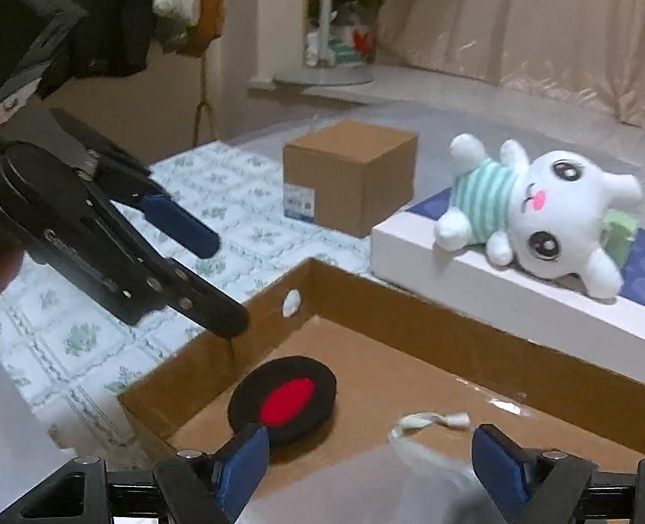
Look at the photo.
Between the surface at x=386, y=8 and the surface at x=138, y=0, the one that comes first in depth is the surface at x=138, y=0.
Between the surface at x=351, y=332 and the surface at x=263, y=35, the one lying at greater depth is the surface at x=263, y=35.
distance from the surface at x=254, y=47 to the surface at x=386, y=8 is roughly 2.5 ft
